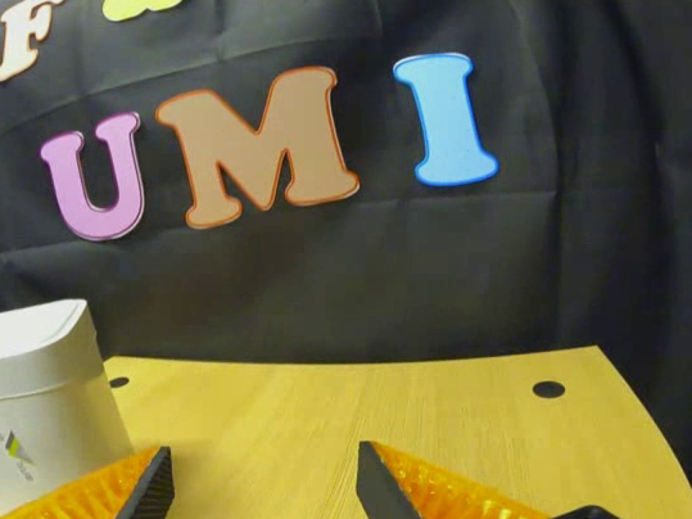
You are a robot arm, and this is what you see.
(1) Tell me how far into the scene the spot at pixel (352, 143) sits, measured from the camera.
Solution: 74.7 cm
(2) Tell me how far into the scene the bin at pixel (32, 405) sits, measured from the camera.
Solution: 24.4 cm
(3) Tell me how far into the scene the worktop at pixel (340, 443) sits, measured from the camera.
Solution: 50.9 cm
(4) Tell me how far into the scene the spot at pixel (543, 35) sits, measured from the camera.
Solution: 69.1 cm
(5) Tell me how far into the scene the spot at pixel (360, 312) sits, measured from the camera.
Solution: 79.3 cm
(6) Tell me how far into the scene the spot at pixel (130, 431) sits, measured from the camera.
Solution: 53.8 cm
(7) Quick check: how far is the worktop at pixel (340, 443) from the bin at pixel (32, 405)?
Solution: 38.8 cm
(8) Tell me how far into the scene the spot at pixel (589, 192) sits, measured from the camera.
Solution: 71.5 cm
